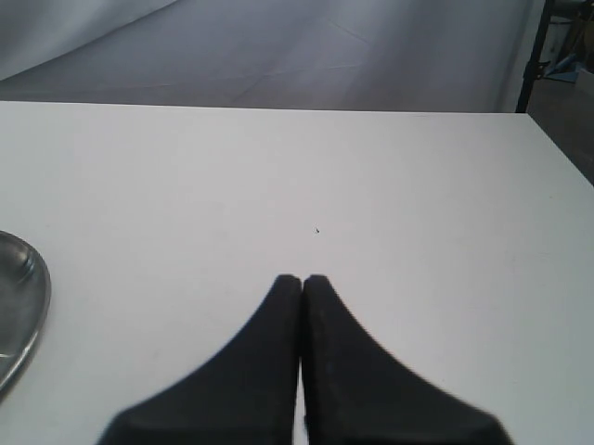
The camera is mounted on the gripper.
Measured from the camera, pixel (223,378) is 68 mm away.
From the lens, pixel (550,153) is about 560 mm away.
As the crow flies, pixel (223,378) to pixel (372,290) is 313 mm.
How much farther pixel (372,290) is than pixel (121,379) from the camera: 69 mm.
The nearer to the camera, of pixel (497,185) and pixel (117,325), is pixel (117,325).
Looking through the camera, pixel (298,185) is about 490 mm away.
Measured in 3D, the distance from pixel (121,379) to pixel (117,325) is 46 mm.
